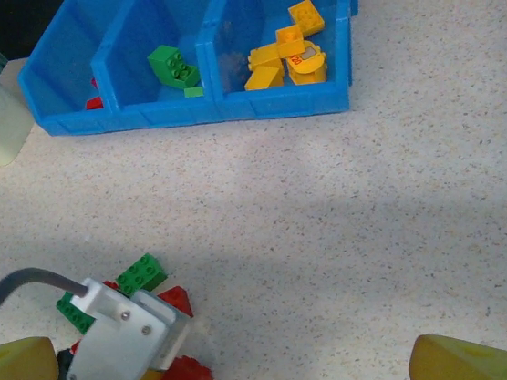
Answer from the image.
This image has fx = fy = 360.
Input: If the yellow brick seen at [264, 77] and the green brick seen at [145, 273] swapped places, would the yellow brick seen at [264, 77] end up farther left in the picture?
Output: Yes
Input: In a left-right flipped copy of this image, is the yellow brick seen at [264, 77] to the left or right of the gripper?
Output: Left
Input: If the photo were read like a map with north at the top, which of the yellow brick seen at [264, 77] or the green brick seen at [145, 273] would be further south?
Output: The green brick
Input: If you slide a card upward over the picture from the bottom, which of the green brick seen at [145, 273] or the yellow brick seen at [264, 77] disappears later?
Output: The yellow brick
